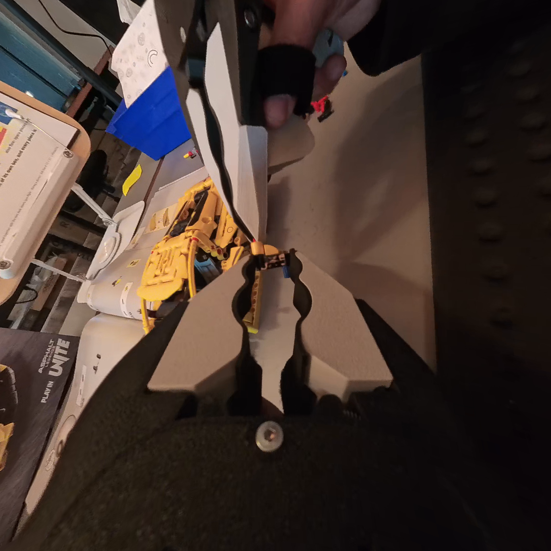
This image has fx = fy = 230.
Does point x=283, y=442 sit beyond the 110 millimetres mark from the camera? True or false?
False
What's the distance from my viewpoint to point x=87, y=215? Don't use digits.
Two thousand four hundred five millimetres
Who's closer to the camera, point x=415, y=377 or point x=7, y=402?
Point x=415, y=377
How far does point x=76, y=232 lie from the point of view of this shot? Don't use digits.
Two thousand three hundred sixty-five millimetres
